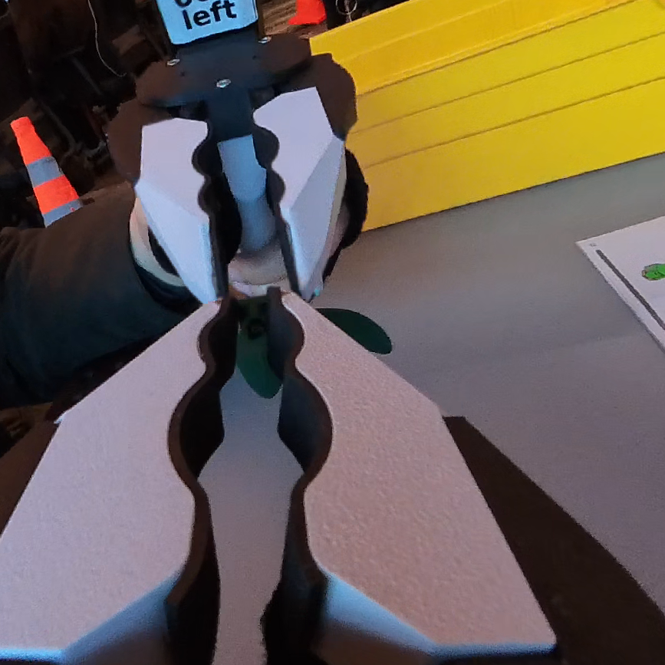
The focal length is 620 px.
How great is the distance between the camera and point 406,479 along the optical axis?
0.09 meters

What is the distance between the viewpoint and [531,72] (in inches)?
15.36

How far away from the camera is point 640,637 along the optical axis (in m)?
0.07

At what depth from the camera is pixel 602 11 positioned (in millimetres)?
369

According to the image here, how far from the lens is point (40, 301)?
382mm

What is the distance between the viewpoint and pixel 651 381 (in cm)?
28.2

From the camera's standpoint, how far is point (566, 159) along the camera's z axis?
0.43m

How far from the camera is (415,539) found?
77mm
